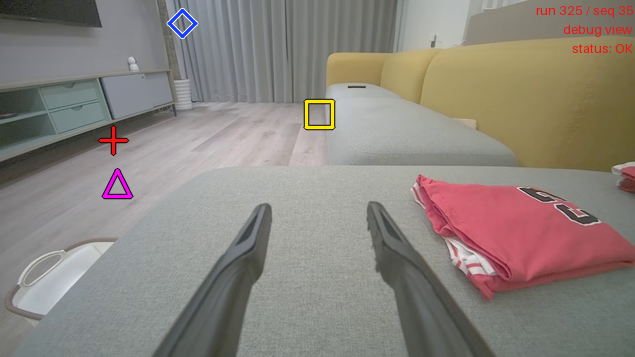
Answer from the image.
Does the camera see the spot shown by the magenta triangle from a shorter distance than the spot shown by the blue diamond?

yes

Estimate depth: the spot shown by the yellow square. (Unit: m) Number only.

2.87

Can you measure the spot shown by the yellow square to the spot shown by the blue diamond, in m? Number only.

2.45

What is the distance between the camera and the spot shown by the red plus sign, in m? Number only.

1.95

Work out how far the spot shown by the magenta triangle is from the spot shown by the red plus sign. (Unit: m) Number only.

1.00

